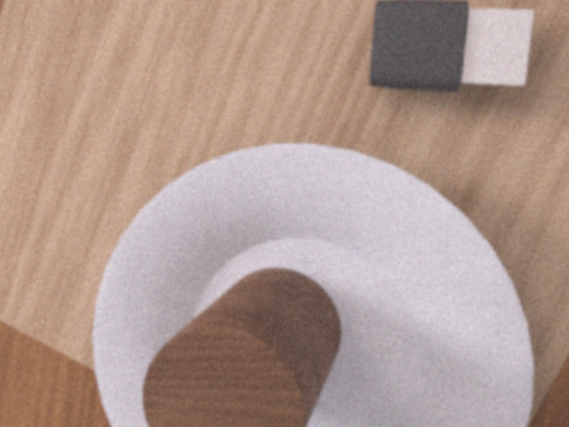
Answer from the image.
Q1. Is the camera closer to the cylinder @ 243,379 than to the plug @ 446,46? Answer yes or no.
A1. Yes

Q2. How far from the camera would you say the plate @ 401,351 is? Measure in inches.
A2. 9.3 in, roughly.

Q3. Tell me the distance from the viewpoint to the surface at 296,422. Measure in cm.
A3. Approximately 17.5 cm.

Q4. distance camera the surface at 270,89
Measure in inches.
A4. I'd estimate 9.3 in.

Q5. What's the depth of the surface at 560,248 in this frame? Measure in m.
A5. The depth is 0.225 m.

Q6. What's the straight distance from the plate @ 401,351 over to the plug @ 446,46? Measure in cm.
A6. About 9.9 cm apart.

